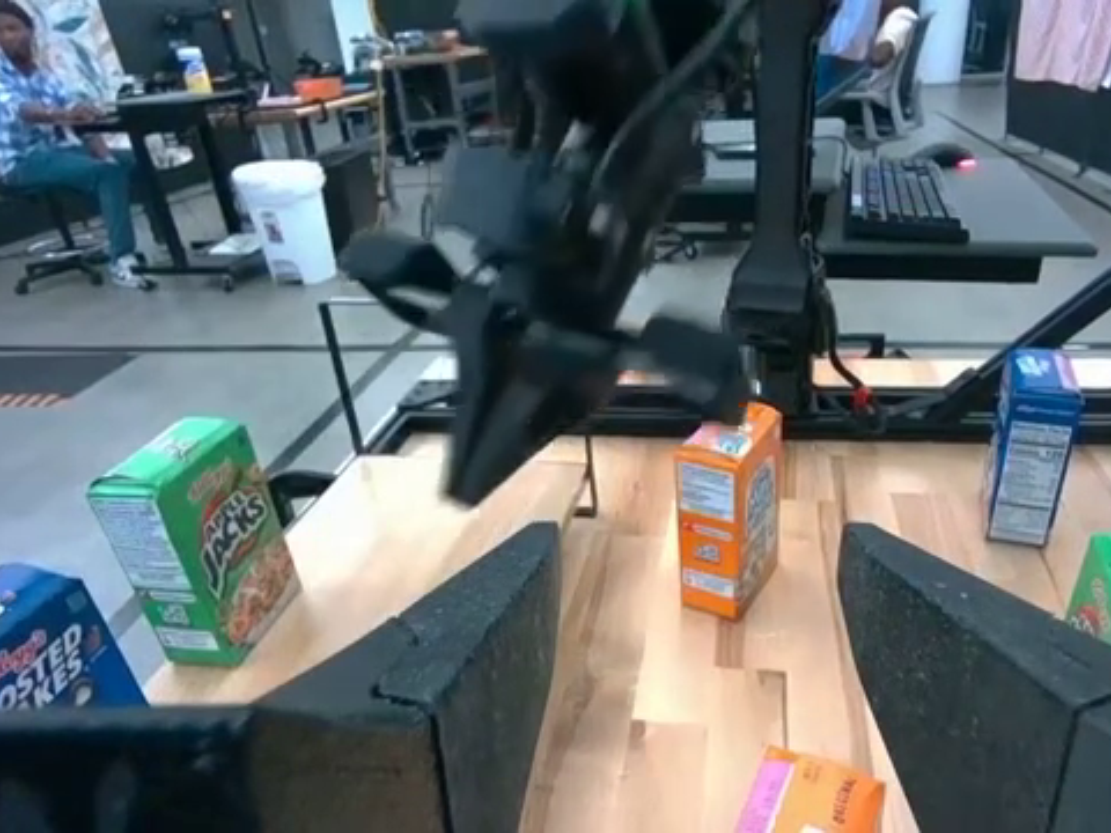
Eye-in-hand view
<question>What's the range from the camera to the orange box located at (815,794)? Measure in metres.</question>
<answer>0.276 m.</answer>
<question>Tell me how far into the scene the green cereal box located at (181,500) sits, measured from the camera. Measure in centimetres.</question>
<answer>37.8 cm.</answer>
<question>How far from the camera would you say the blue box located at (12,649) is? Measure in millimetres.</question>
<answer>280 mm.</answer>
